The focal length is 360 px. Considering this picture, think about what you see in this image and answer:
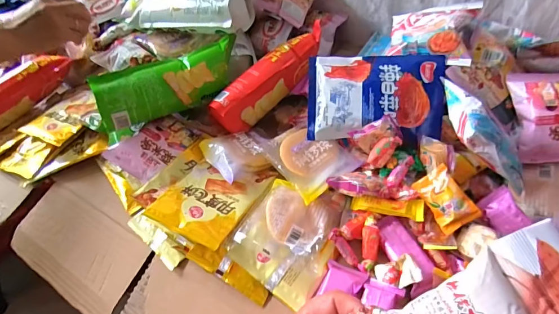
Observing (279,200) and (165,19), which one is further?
(165,19)

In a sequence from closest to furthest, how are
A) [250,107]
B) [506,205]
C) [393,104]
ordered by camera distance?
[506,205]
[393,104]
[250,107]

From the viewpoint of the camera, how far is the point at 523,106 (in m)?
0.442

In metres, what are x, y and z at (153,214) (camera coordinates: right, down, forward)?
(-0.149, 0.068, 0.420)

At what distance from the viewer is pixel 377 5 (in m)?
0.625

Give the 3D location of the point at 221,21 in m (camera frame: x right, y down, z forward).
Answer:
(-0.085, -0.199, 0.520)

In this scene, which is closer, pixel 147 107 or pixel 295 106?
pixel 147 107

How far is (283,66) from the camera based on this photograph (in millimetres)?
526

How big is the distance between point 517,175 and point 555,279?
0.806ft

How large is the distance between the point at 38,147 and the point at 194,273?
356mm

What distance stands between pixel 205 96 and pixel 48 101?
0.348m

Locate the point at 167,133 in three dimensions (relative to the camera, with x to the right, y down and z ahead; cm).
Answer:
(-16.1, -3.4, 51.0)

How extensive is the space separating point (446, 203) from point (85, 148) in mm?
533

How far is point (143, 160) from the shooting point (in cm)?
48.7

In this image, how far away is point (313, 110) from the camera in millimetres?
479

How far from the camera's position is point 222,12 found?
0.515 meters

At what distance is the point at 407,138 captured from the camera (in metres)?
0.460

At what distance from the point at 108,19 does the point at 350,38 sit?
1.710ft

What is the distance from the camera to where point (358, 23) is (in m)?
0.699

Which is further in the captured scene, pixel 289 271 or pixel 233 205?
pixel 233 205

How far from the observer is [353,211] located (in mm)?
440

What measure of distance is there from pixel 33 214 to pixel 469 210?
0.589 metres

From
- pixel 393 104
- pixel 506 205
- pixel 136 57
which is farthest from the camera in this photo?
pixel 136 57
